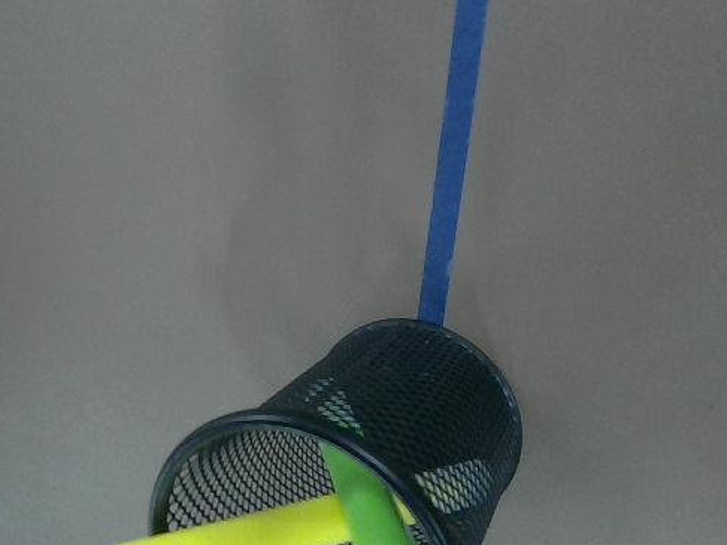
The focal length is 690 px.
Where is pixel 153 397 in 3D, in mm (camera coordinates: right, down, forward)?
(-94, 56, 307)

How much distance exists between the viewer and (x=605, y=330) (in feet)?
0.74

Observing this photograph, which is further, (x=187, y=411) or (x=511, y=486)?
(x=187, y=411)

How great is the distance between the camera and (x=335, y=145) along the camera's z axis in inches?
9.76

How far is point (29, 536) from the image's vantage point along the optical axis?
0.36 meters

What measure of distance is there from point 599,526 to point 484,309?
0.09 metres

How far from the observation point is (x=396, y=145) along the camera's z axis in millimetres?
239

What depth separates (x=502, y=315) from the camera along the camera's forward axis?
0.24 metres

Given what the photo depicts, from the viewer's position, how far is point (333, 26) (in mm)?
239

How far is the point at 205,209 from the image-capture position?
27.5 cm

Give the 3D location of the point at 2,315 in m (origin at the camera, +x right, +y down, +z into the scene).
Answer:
(-0.174, 0.021, 0.332)

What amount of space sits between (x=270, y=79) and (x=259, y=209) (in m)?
0.05

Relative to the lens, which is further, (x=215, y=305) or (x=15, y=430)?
(x=15, y=430)

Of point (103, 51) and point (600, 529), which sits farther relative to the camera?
point (103, 51)

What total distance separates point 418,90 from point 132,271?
0.482 ft

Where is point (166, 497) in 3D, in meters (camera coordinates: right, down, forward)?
(-0.055, 0.063, 0.192)

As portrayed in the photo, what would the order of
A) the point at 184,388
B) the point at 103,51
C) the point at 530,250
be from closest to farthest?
the point at 530,250
the point at 103,51
the point at 184,388

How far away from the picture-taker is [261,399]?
0.933 ft

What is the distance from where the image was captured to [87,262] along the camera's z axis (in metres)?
0.30

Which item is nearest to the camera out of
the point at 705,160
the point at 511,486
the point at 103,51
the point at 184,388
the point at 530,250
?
the point at 705,160

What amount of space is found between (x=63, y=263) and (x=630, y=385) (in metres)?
0.24

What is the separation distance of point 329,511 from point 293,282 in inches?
3.73

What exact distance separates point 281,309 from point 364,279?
0.04 m
